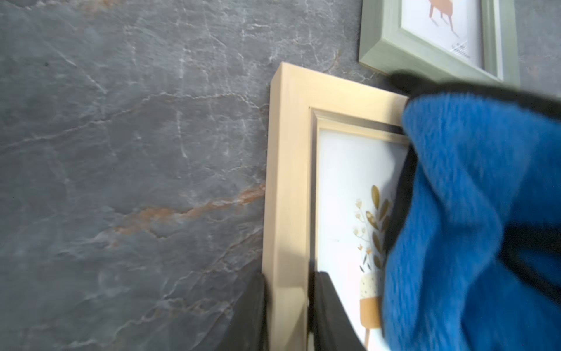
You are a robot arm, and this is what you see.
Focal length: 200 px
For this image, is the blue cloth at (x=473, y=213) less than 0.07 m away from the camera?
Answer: No
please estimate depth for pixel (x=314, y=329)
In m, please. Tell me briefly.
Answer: Close to 0.066 m.
